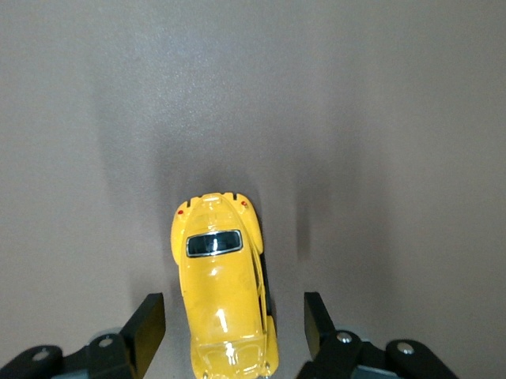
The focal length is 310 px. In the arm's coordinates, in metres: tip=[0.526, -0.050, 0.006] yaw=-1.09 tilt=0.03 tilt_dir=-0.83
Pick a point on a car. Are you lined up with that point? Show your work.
Car: pixel (217, 242)
Going straight down, the gripper lands at: (234, 301)
Offset right in the picture ≈ -0.007 m
Offset up in the picture ≈ 0.035 m
Picture right, in the arm's axes = (cos(yaw), sin(yaw)) = (cos(-1.09), sin(-1.09)) = (0.462, -0.887)
Picture up, in the arm's axes = (-sin(yaw), cos(yaw)) = (0.887, 0.462)
Move = offset right × picture right + offset up × picture up = -0.007 × (0.462, -0.887) + 0.035 × (0.887, 0.462) = (0.028, 0.022) m
Goal = tip + move = (0.526, -0.050) + (0.028, 0.022) = (0.554, -0.028) m
Distance to move = √(0.028² + 0.022²) = 0.036 m
Lined up (within 0.02 m)? 0.036 ≥ 0.02, so no
